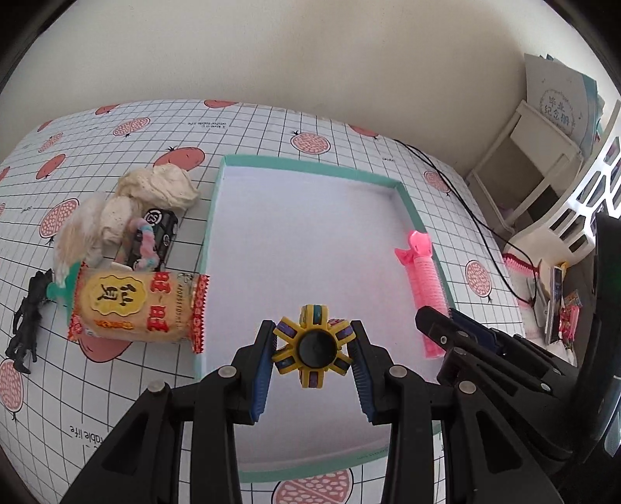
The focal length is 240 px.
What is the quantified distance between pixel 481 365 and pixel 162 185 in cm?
25.1

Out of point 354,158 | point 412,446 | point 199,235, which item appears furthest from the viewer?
point 354,158

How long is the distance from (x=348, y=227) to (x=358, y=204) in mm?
45

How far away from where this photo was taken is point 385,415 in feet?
0.21

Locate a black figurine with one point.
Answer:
(27,321)

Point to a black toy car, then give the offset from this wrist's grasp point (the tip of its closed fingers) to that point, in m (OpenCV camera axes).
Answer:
(158, 232), offset (-0.125, -0.063, 0.038)

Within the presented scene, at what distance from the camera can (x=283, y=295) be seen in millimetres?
196

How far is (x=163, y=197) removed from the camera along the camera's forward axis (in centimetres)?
17.0

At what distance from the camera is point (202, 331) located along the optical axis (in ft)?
0.43

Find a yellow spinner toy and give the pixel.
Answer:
(313, 345)

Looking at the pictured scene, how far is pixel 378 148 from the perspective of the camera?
39.2 cm

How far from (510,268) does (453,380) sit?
0.41 m

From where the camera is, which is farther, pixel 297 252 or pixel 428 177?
pixel 428 177

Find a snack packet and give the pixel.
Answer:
(136, 306)

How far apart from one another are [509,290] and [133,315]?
1.603ft

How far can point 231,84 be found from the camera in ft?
1.23

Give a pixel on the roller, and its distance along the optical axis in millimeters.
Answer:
(421,282), 173 millimeters

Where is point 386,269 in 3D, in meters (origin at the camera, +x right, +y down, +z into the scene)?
(0.081, 0.003, 0.240)

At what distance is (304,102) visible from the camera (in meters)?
0.42

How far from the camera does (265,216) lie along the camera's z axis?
0.763 ft

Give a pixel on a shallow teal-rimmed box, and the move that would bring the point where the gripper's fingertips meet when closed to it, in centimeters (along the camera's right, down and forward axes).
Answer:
(294,163), offset (-1.7, -15.3, 12.5)

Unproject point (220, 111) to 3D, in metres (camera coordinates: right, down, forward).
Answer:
(-0.158, -0.278, 0.338)

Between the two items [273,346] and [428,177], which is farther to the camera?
[428,177]
